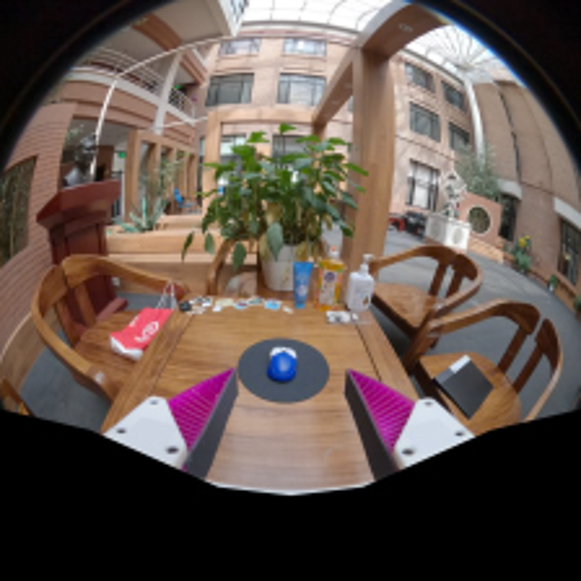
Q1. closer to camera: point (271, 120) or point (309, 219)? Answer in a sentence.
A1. Point (309, 219) sits closer.

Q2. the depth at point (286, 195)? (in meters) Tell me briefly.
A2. 1.142 m from the camera.

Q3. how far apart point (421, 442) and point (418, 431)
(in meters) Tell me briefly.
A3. Roughly 0.008 m.

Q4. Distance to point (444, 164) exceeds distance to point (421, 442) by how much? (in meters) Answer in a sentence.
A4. Point (444, 164) sits 5.753 m further back.

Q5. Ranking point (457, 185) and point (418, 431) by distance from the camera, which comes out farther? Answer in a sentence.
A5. Point (457, 185) is further away.

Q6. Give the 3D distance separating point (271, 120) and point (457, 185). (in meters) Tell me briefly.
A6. Around 4.890 m.

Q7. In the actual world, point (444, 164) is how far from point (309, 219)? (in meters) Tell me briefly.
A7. approx 8.391 m

